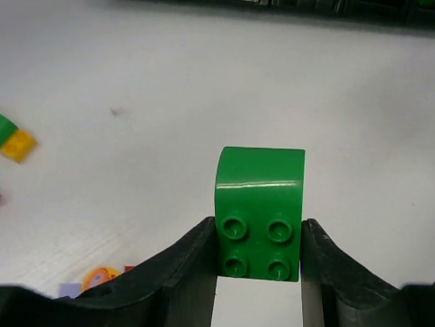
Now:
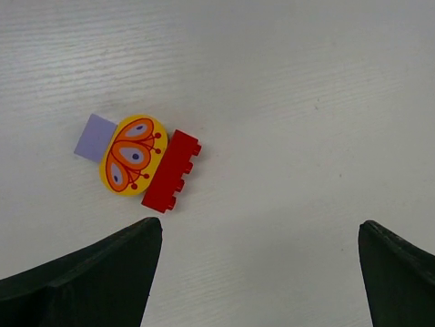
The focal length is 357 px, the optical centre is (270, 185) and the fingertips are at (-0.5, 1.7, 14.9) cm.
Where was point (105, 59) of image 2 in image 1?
[58, 245]
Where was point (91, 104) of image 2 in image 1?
[58, 280]
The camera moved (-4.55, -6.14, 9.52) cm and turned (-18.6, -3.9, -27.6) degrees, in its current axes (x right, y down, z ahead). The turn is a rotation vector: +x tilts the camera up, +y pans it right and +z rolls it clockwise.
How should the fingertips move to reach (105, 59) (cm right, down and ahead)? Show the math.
In image 1: (58, 245)
Lens distortion: small
Without the rotation = (58, 245) rotated by (18.6, 3.9, 27.6) degrees = (105, 32)
Shift in y = 32 - 59 = -27 px
Pixels from centre = 32 - 185 = -153 px
Depth = (focal length · move down - pixels from centre · move ahead) / shift = (357 · (-6.14) - (-153) · 9.52) / (-27) = (-2191.98 - (-1456.56)) / (-27) = -735.42 / (-27) = 27.2 cm
Right of the camera ≈ -12.7 cm
Down from the camera ≈ -9.8 cm
Offset = (right, down, depth) - fingertips = (-12.7, -9.8, 27.2) - (-0.5, 1.7, 14.9) = (-12.2, -11.5, 12.3) cm
Would closing now pinch that exact spot? no
